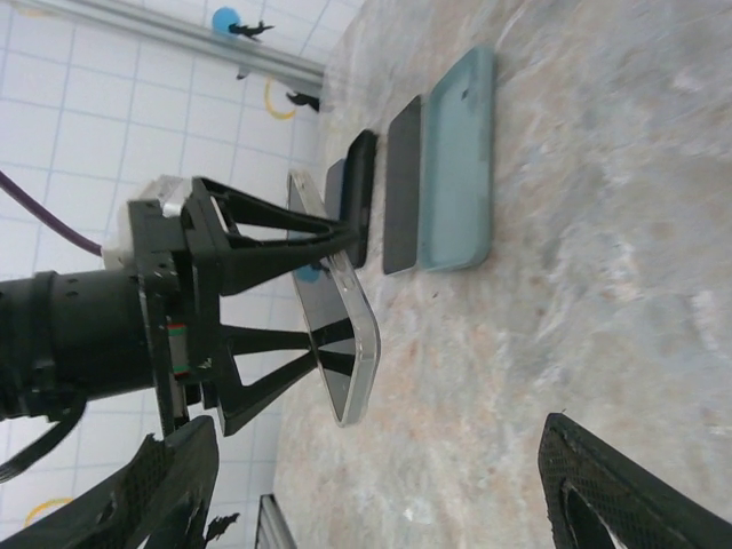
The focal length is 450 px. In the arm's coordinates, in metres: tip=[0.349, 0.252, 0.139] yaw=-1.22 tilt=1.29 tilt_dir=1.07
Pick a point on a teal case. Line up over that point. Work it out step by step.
Teal case: pixel (460, 160)
Where the gripper would land: right of the image
Gap right in the image ~ -0.128 m
Gap up in the image ~ 0.185 m
Image right, in the arm's axes = (cos(yaw), sin(yaw)) = (cos(-1.22), sin(-1.22)) = (0.344, -0.939)
Image up, in the arm's axes = (-sin(yaw), cos(yaw)) = (0.939, 0.344)
Move = gap right * image right + gap up * image up = -0.128 * (0.344, -0.939) + 0.185 * (0.939, 0.344) = (0.130, 0.184) m
New position = tip + move = (0.349, 0.252) + (0.130, 0.184) = (0.479, 0.436) m
Distance to move = sqrt(0.130**2 + 0.184**2) = 0.225 m
Lined up before moving (within 0.02 m)? 0.225 >= 0.02, so no
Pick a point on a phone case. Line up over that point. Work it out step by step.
Phone case: pixel (364, 344)
Where the gripper would land: right of the image
Gap right in the image ~ -0.081 m
Gap up in the image ~ 0.038 m
Image right, in the arm's axes = (cos(yaw), sin(yaw)) = (cos(-1.22), sin(-1.22)) = (0.344, -0.939)
Image up, in the arm's axes = (-sin(yaw), cos(yaw)) = (0.939, 0.344)
Move = gap right * image right + gap up * image up = -0.081 * (0.344, -0.939) + 0.038 * (0.939, 0.344) = (0.008, 0.089) m
New position = tip + move = (0.349, 0.252) + (0.008, 0.089) = (0.357, 0.341) m
Distance to move = sqrt(0.008**2 + 0.089**2) = 0.089 m
Lined up before moving (within 0.02 m)? 0.089 >= 0.02, so no
